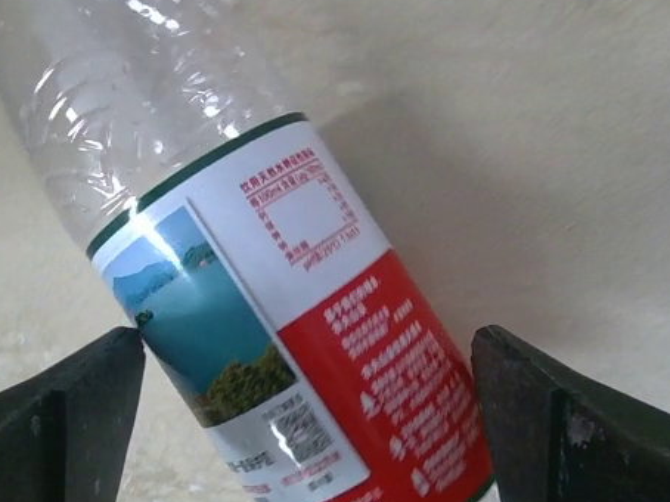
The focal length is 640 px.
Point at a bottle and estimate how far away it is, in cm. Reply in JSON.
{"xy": [216, 216], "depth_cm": 12.5}
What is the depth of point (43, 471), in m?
0.09
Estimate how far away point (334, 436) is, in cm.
12.7
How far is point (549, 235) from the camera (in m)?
0.16
